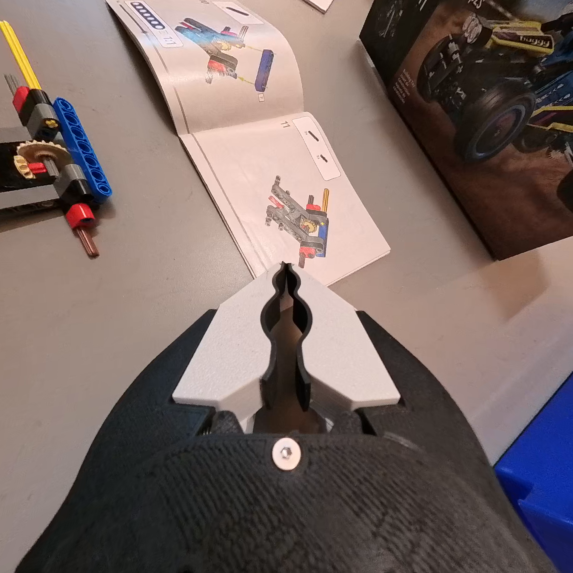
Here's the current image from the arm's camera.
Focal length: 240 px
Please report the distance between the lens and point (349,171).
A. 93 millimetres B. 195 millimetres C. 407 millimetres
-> B
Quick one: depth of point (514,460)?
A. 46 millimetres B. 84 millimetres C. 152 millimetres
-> C
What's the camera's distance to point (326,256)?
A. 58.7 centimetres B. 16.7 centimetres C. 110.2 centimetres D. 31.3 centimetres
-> B
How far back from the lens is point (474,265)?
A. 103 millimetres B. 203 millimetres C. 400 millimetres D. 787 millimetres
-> B
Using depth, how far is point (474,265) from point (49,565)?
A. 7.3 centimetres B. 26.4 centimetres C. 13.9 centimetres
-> B
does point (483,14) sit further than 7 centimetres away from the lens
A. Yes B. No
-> A
